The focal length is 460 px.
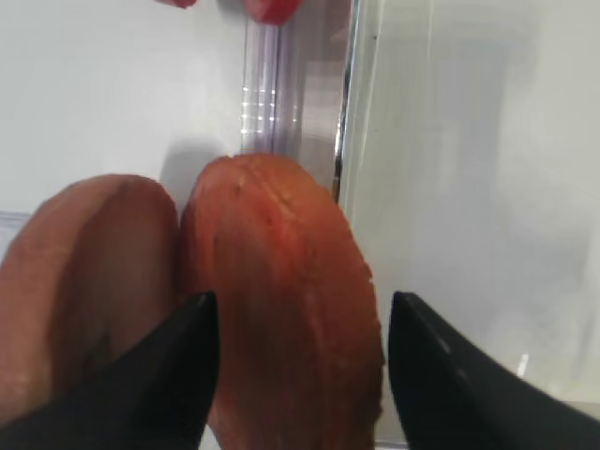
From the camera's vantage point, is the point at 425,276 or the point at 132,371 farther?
the point at 425,276

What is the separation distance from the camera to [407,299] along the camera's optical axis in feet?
0.371

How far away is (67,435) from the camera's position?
0.187ft

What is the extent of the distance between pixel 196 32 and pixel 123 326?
103mm

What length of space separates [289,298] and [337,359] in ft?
0.054

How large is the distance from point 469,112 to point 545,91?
27mm

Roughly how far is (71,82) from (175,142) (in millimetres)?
42

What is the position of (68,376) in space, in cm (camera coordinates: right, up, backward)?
(-4.7, -3.5, -9.3)

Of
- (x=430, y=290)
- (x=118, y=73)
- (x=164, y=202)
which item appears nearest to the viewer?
(x=164, y=202)

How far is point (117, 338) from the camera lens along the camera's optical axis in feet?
0.375

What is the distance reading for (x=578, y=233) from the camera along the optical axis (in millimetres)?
177

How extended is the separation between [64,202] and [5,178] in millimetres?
93

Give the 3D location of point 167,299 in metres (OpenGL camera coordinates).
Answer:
(-0.043, -0.031, -0.147)

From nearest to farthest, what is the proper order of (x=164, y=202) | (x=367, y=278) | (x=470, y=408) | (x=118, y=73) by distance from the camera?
(x=470, y=408)
(x=367, y=278)
(x=164, y=202)
(x=118, y=73)

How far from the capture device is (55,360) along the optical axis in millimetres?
90

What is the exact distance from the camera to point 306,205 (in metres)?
0.106

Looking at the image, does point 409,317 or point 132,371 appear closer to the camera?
point 132,371

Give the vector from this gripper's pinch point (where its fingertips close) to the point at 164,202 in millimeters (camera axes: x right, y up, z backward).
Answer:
(-44, 29, -23)

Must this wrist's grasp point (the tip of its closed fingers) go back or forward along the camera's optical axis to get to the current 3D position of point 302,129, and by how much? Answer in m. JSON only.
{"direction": "forward", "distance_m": 0.050}

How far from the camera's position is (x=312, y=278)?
9.9 cm

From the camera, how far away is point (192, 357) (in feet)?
0.293

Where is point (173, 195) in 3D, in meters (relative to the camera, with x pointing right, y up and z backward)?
(-0.049, 0.003, -0.178)

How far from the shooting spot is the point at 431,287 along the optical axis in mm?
187

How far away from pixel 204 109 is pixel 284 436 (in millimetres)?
113

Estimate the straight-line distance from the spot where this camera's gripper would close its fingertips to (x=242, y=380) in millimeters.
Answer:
26

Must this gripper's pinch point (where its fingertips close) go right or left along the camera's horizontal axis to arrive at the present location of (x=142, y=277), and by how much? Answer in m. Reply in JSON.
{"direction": "left", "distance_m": 0.046}
